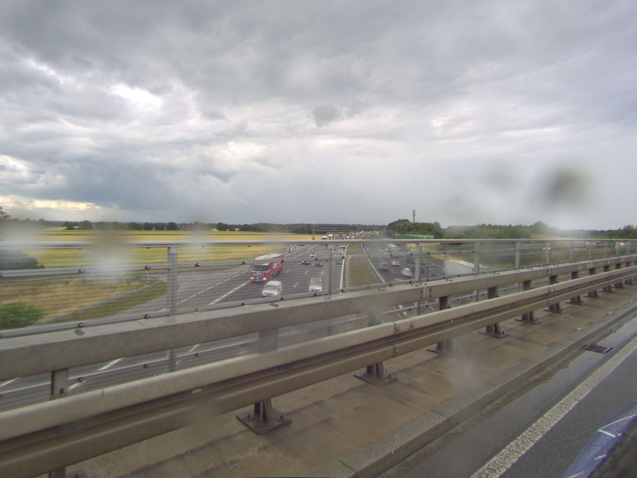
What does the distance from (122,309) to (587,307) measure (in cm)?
4163

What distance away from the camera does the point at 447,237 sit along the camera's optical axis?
668 cm

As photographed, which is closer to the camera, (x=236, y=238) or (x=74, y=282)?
(x=236, y=238)

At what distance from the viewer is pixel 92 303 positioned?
4346 cm

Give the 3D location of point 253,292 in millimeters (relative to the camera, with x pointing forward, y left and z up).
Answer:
(53249, 8809, -7066)

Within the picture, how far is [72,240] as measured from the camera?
9.21ft

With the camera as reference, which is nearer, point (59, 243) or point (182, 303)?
point (59, 243)

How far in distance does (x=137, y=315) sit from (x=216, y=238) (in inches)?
1517

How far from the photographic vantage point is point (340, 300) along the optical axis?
2015 inches

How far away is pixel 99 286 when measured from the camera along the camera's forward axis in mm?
58522

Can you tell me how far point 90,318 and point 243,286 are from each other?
2388 centimetres

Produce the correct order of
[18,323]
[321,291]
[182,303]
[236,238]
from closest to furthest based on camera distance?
[236,238] < [18,323] < [182,303] < [321,291]

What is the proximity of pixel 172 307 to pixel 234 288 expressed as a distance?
586 inches

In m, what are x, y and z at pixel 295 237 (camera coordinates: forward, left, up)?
(4.45, 0.27, 0.01)

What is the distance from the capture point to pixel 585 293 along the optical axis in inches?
328

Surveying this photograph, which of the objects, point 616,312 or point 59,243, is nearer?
point 59,243

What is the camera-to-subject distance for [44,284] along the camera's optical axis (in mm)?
57636

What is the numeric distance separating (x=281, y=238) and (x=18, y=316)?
37.7 m

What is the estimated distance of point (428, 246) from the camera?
20.5 feet

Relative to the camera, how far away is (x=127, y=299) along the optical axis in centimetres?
4699

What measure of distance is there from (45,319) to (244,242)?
135 feet

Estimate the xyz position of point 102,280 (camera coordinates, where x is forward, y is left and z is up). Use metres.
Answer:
(60.99, 34.52, -6.35)

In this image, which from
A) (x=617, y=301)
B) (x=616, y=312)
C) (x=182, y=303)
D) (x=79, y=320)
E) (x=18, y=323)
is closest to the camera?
(x=616, y=312)
